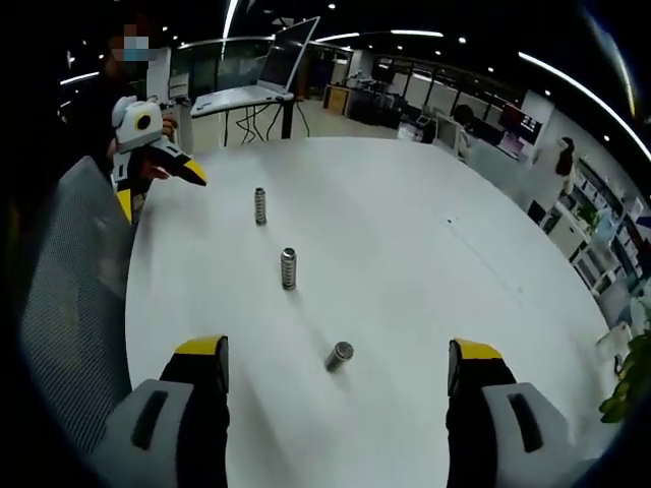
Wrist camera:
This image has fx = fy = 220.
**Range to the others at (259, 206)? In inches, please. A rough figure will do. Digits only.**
11

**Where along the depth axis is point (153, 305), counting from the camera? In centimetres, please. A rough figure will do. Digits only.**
18

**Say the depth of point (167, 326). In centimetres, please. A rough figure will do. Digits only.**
17

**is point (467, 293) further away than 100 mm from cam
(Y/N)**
Y

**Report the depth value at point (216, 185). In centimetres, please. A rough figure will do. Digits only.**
37

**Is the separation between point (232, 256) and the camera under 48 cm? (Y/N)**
Y

